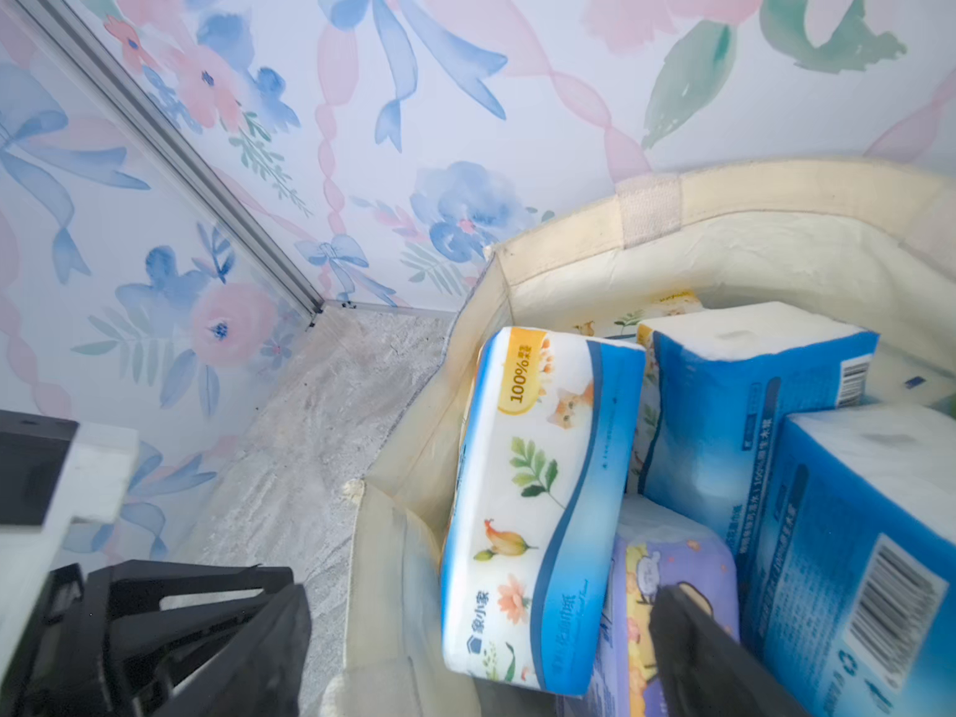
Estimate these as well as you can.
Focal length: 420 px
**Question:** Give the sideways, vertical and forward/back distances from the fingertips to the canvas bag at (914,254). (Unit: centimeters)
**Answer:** Right 20.3 cm; up 4.6 cm; forward 14.2 cm.

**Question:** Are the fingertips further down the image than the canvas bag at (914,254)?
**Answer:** Yes.

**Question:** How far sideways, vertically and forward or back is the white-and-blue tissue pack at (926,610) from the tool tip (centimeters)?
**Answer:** Right 13.7 cm; down 3.3 cm; forward 2.5 cm.

